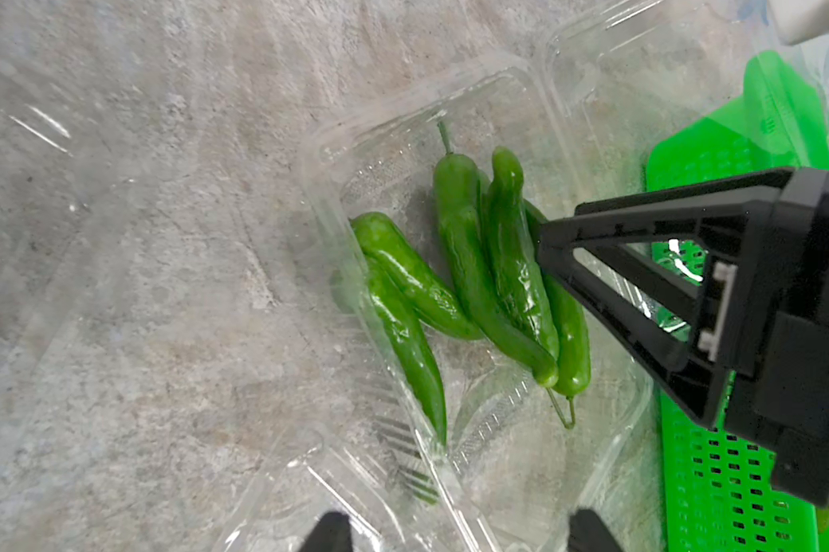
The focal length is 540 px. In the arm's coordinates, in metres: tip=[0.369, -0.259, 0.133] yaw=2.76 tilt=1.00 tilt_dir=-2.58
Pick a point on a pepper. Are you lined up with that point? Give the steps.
Pepper: pixel (375, 229)
Where the gripper would land if lowered vertically: (225, 465)
Gap right in the image ≈ 0.039 m
Gap up in the image ≈ 0.079 m
Image right, in the arm's axes = (cos(yaw), sin(yaw)) = (cos(2.76), sin(2.76)) = (-0.928, 0.372)
Image up, in the arm's axes = (-sin(yaw), cos(yaw)) = (-0.372, -0.928)
Move = gap right × image right + gap up × image up = 0.039 × (-0.928, 0.372) + 0.079 × (-0.372, -0.928) = (-0.066, -0.059) m
Target = tip + move = (0.369, -0.259) + (-0.066, -0.059) = (0.303, -0.318) m
Distance to move = √((-0.066)² + (-0.059)²) = 0.089 m
Lined up (within 0.02 m)? 0.089 ≥ 0.02, so no
